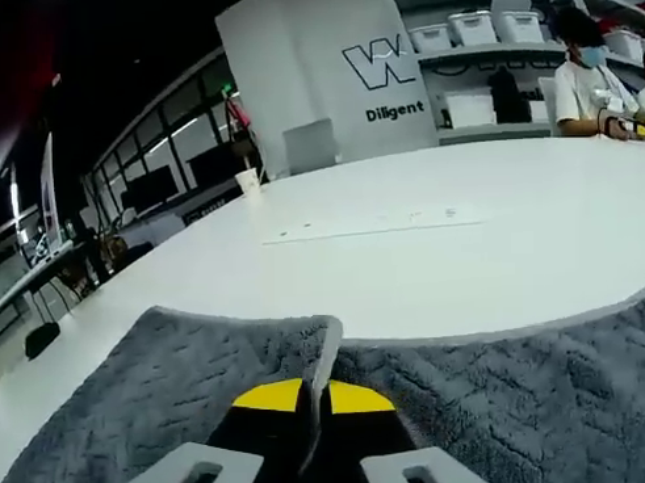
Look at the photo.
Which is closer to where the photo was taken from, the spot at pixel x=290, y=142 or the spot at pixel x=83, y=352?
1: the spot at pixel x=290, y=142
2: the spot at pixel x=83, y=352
2
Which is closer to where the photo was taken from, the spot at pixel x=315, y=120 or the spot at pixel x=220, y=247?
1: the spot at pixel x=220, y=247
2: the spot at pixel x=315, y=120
1
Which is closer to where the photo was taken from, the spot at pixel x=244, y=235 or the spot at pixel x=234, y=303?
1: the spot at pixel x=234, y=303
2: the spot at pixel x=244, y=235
1
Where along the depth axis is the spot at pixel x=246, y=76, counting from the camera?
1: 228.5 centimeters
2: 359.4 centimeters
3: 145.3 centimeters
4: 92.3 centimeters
1
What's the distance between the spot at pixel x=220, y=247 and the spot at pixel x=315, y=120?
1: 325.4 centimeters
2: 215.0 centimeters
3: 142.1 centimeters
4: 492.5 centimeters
2
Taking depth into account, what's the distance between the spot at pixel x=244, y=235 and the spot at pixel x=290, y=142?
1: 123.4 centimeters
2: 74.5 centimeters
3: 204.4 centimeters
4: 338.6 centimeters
3
